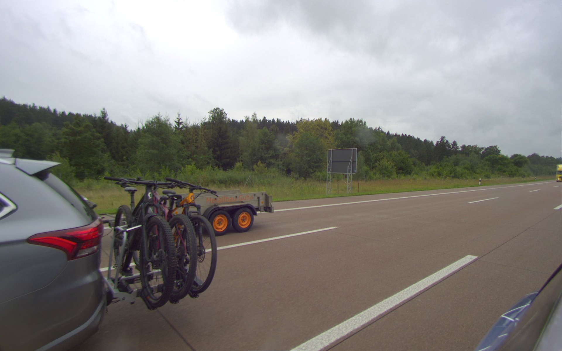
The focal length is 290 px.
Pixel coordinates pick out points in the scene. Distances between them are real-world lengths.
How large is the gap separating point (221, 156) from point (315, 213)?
50.5 metres

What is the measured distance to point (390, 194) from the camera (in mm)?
21096

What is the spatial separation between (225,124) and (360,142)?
2897 cm

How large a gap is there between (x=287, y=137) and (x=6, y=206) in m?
56.7

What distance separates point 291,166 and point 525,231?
4019 centimetres

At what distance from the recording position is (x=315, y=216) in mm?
10018

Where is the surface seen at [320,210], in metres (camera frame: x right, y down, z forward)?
(1.73, 1.50, 11.77)

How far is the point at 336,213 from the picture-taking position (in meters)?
11.1

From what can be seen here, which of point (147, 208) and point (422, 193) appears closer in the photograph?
point (147, 208)

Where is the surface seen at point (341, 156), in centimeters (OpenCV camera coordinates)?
(550, -134, 2492)

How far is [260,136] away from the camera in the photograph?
4561 cm

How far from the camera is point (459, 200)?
16417mm

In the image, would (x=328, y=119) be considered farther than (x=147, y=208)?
Yes

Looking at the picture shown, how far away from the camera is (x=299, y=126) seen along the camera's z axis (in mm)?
59218

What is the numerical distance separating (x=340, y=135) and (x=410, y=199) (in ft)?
152

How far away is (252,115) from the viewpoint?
57.1 meters

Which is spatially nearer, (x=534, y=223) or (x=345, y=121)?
(x=534, y=223)

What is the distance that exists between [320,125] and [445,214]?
47.7 meters

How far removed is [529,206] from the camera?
44.3ft

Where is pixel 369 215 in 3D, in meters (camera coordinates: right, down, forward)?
(3.32, 1.49, 10.50)

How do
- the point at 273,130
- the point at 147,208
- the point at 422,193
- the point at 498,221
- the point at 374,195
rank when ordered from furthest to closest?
the point at 273,130 > the point at 422,193 > the point at 374,195 > the point at 498,221 > the point at 147,208

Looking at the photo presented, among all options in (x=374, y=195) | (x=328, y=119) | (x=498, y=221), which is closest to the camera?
(x=498, y=221)

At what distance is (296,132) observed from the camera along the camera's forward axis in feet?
193
